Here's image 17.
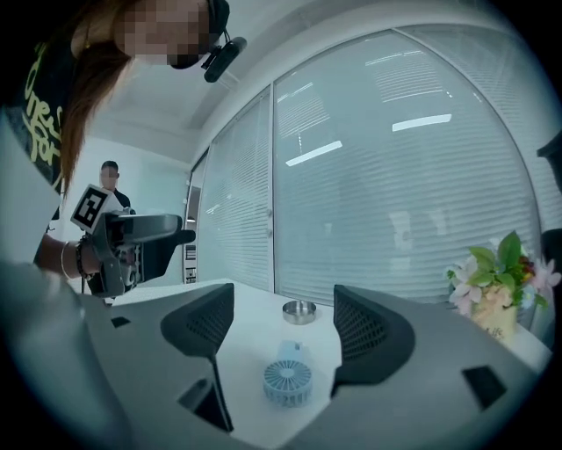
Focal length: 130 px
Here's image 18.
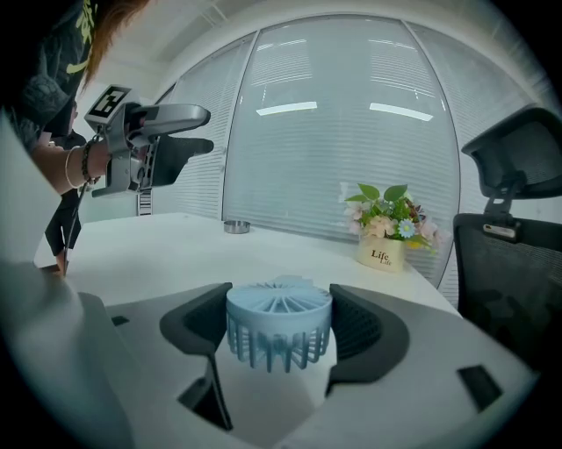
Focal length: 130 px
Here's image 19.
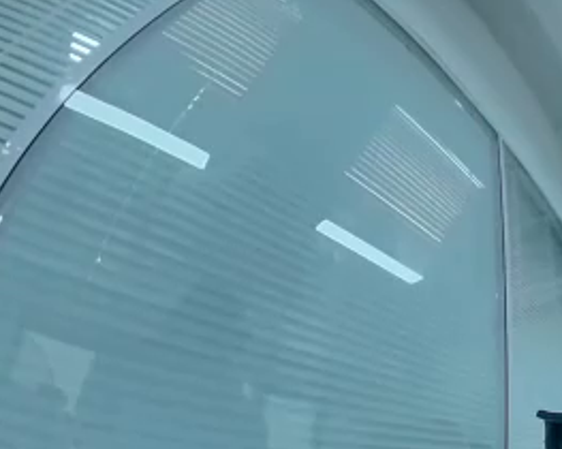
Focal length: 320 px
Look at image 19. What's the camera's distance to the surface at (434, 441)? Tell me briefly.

About 48.9 centimeters from the camera.

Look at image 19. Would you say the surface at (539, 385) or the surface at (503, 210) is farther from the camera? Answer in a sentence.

The surface at (503, 210) is the farther one.

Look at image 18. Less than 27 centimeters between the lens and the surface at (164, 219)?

No

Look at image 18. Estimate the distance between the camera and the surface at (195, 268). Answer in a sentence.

That's 20.5 centimeters.

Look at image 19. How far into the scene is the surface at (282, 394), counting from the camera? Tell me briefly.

Roughly 44.5 centimeters.

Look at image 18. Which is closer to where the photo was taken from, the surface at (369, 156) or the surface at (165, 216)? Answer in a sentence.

The surface at (369, 156) is nearer.

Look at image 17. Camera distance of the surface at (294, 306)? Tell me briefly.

About 38.4 centimeters from the camera.

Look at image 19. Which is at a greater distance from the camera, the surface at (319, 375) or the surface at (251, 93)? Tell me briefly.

The surface at (251, 93), I'd say.

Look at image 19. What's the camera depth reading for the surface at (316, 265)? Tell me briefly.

About 57.2 centimeters.

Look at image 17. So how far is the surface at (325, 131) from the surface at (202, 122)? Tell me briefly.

Around 296.7 centimeters, point to point.

